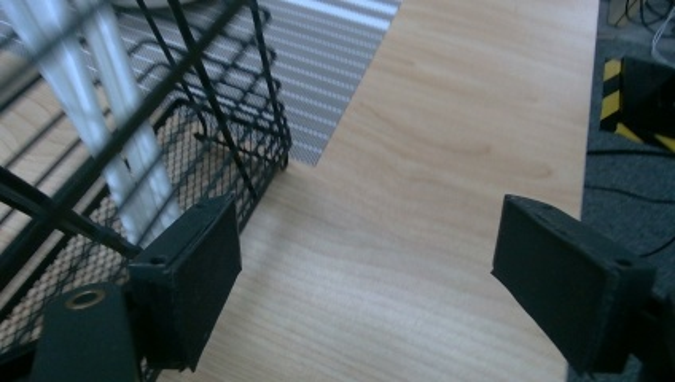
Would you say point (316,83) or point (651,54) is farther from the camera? Point (651,54).
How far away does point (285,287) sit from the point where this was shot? 19.6 centimetres.
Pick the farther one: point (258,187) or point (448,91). Point (448,91).
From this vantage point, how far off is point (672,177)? 99.1 centimetres.
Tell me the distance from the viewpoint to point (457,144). 24.4 centimetres.
